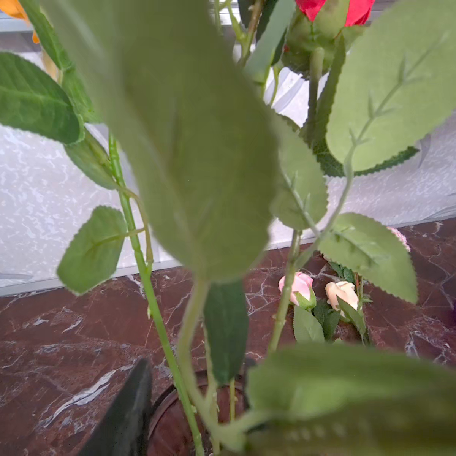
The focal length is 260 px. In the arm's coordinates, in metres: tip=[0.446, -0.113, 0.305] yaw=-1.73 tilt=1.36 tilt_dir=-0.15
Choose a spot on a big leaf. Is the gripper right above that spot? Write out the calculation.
Big leaf: at (424, 54)
Going straight down, the gripper lands: below the image
Gap right in the image ≈ 0.079 m
Gap up in the image ≈ 0.058 m
Image right, in the arm's axes = (cos(yaw), sin(yaw)) = (cos(-1.73), sin(-1.73)) = (-0.159, -0.987)
Image up, in the arm's axes = (-sin(yaw), cos(yaw)) = (0.987, -0.159)
Move = gap right · image right + gap up · image up = 0.079 · (-0.159, -0.987) + 0.058 · (0.987, -0.159) = (0.045, -0.087) m
New position = tip + move = (0.446, -0.113) + (0.045, -0.087) = (0.491, -0.200) m
Distance to move = √(0.045² + (-0.087)²) = 0.098 m
Lined up (within 0.02 m)? 0.098 ≥ 0.02, so no
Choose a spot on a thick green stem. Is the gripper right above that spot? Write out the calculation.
Thick green stem: at (287, 293)
Going straight down, the gripper lands: below the image
Gap right in the image ≈ 0.046 m
Gap up in the image ≈ 0.039 m
Image right, in the arm's axes = (cos(yaw), sin(yaw)) = (cos(-1.73), sin(-1.73)) = (-0.159, -0.987)
Image up, in the arm's axes = (-sin(yaw), cos(yaw)) = (0.987, -0.159)
Move = gap right · image right + gap up · image up = 0.046 · (-0.159, -0.987) + 0.039 · (0.987, -0.159) = (0.031, -0.052) m
New position = tip + move = (0.446, -0.113) + (0.031, -0.052) = (0.477, -0.165) m
Distance to move = √(0.031² + (-0.052)²) = 0.061 m
Lined up (within 0.02 m)? 0.061 ≥ 0.02, so no
